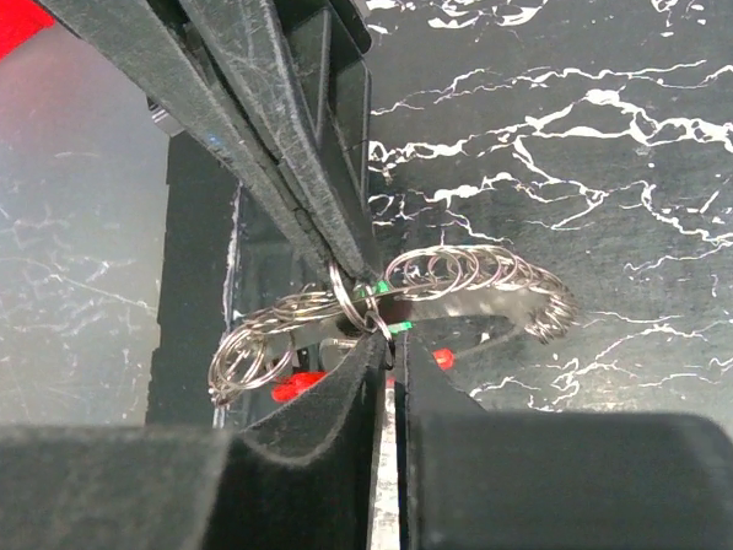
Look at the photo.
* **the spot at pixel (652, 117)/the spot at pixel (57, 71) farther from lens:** spot at pixel (57, 71)
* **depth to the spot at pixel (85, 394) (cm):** 38
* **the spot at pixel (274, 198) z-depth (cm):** 13
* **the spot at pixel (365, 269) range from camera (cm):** 14
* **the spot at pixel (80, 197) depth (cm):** 43
